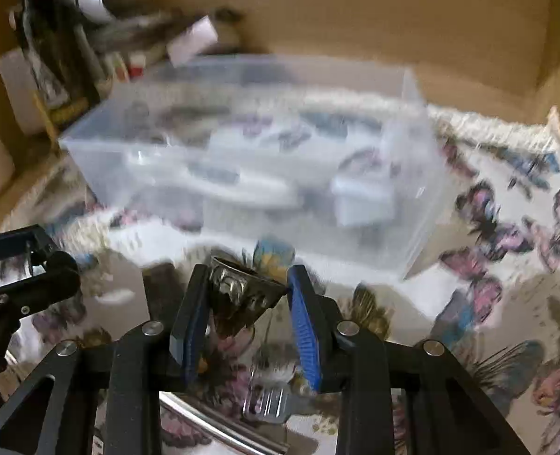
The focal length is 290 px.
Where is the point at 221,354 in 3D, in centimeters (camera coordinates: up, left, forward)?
(-7.0, 3.0, 14.4)

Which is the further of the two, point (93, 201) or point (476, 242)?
point (93, 201)

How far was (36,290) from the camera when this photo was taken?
10.4cm

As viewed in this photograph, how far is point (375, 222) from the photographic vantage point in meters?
0.14

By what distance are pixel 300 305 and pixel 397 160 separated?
191 millimetres

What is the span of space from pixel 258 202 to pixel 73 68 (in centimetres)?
30.2

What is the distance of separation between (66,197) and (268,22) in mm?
323

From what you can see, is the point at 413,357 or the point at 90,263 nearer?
the point at 413,357

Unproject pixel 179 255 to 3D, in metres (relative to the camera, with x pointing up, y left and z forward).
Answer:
(-0.020, 0.067, 0.187)

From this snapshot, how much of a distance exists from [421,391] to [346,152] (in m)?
0.22

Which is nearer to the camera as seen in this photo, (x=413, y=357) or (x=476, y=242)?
(x=413, y=357)

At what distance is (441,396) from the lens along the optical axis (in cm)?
5.3

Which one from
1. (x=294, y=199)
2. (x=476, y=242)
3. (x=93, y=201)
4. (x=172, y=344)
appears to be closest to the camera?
(x=172, y=344)

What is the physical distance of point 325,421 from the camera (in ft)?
0.39

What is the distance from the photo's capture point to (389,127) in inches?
10.91

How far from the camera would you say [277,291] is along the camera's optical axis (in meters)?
0.11

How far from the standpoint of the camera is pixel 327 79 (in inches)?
10.03

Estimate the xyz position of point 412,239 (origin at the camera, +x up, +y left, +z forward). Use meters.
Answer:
(-0.008, -0.071, 0.142)

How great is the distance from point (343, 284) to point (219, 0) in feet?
1.22

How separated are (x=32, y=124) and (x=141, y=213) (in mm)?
345

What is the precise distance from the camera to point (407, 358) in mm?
71

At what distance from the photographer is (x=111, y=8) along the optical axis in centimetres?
23.2

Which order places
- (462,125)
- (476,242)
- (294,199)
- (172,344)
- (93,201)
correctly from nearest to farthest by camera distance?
1. (172,344)
2. (294,199)
3. (476,242)
4. (93,201)
5. (462,125)
